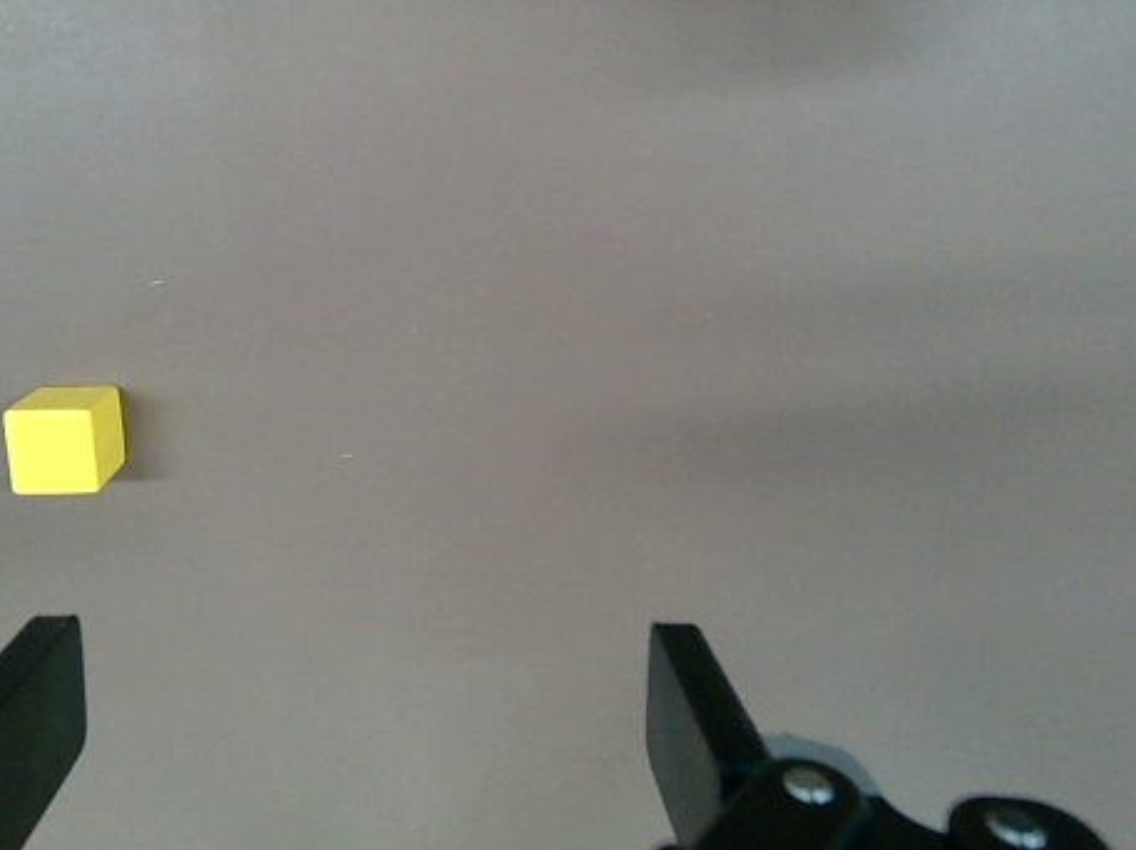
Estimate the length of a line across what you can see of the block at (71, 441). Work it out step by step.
True span ≈ 6.5 cm
Edges: (6, 441), (125, 441)
Span in pixels = 125 - 6 = 119 px
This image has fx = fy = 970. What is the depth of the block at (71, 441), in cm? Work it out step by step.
Distance from the camera = focal length * true span / span in pixels = 970 * 6.5 / 119 = 53.0 cm
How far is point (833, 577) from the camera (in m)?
0.59
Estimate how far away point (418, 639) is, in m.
0.60
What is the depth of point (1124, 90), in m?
0.54
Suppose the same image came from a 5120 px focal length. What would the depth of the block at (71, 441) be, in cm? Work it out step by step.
Distance from the camera = focal length * true span / span in pixels = 5120 * 6.5 / 119 = 279.7 cm
